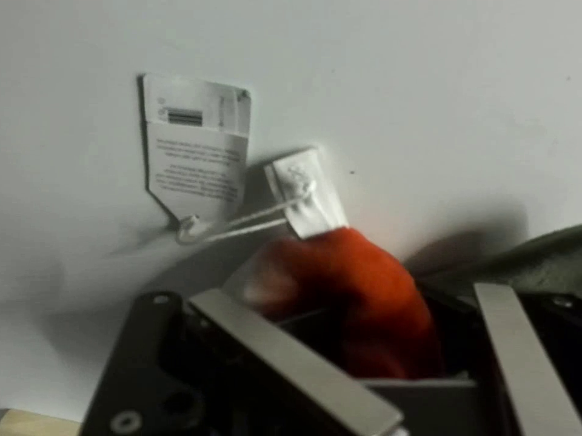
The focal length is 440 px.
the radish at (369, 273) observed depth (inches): 5.4
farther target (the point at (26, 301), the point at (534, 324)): point at (26, 301)
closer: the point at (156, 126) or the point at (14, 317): point at (156, 126)
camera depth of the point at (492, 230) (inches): 6.5
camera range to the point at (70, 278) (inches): 7.9
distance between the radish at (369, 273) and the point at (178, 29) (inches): 3.7
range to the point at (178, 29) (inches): 5.3
